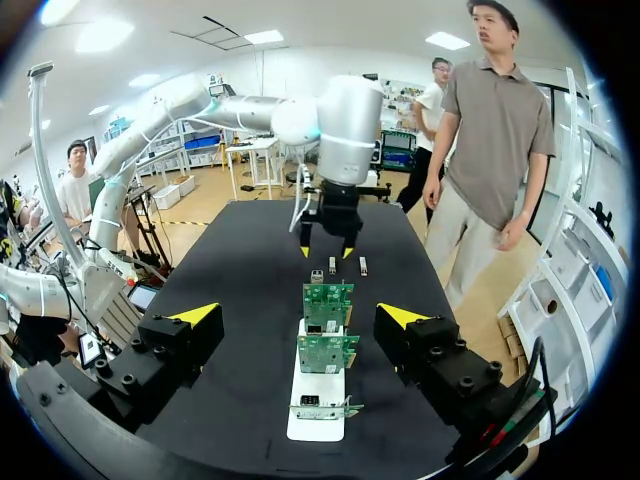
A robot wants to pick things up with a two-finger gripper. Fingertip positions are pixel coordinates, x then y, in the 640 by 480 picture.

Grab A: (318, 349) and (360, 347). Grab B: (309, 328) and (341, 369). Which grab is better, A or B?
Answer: B

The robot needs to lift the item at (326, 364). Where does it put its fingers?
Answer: [[288, 346], [366, 350]]

